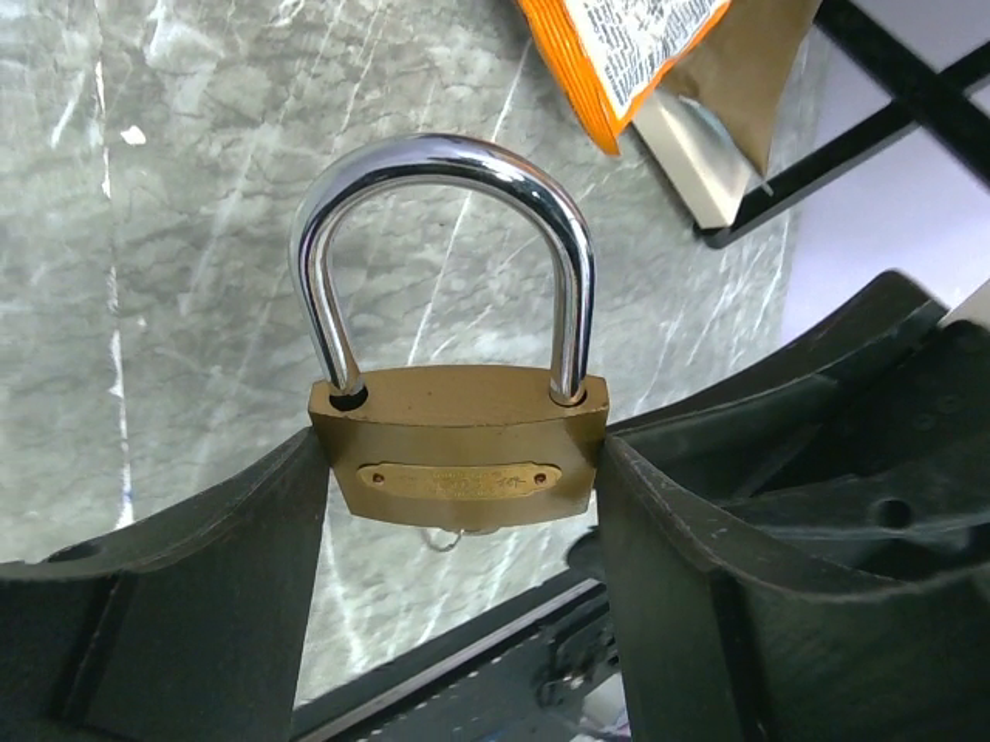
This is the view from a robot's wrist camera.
**What is the 3D position of the brass padlock relative to the camera, given as x, y, z in centimeters with axes x right, y down, z forward?**
(-0.6, 1.6, 13.3)

